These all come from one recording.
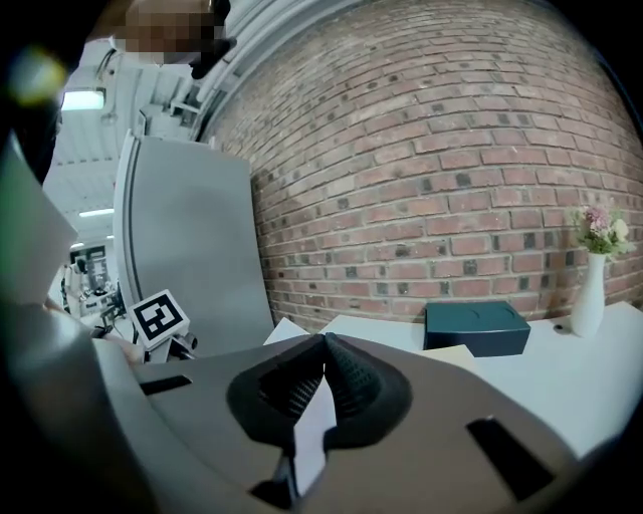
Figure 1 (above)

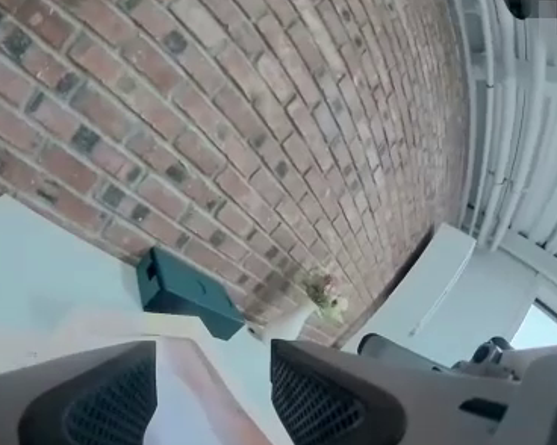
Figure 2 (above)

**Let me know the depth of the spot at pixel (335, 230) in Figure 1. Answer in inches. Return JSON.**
{"result_in": 21.4}

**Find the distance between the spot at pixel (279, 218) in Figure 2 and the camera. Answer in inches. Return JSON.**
{"result_in": 26.5}

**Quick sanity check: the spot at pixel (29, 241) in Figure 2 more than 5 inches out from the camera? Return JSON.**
{"result": true}

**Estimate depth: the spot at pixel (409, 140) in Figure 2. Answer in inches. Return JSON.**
{"result_in": 37.8}

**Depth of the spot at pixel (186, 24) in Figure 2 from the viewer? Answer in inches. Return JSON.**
{"result_in": 12.8}

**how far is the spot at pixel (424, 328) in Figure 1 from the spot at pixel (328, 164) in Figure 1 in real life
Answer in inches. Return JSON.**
{"result_in": 25.3}

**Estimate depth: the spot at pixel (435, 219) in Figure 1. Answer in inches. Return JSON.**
{"result_in": 14.3}

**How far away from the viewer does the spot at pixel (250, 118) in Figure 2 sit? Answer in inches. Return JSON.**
{"result_in": 19.1}

